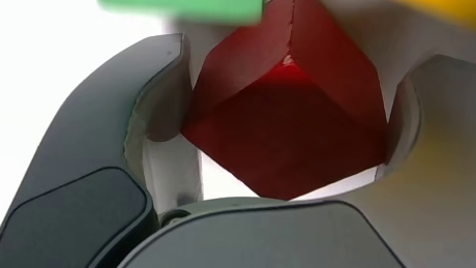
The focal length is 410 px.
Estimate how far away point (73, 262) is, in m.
0.061
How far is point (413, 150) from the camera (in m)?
0.068
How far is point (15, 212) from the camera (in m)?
0.070
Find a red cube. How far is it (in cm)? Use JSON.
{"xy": [288, 112], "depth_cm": 9.9}
